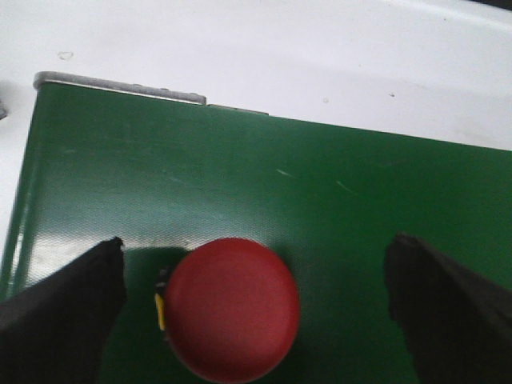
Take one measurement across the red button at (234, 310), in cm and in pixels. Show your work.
Actual size ~ 4.1 cm
Edge pixels: (165, 310), (298, 310)
Apparent size = 298 - 165 = 133 px
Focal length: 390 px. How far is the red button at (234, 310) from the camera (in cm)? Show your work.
Depth = focal length * actual size / apparent size = 390 * 4.1 / 133 = 12.0 cm
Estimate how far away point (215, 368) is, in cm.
11.3
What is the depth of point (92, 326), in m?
0.090
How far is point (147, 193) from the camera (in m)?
0.181
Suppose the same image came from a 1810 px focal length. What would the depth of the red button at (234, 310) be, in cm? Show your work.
Depth = focal length * actual size / apparent size = 1810 * 4.1 / 133 = 55.8 cm
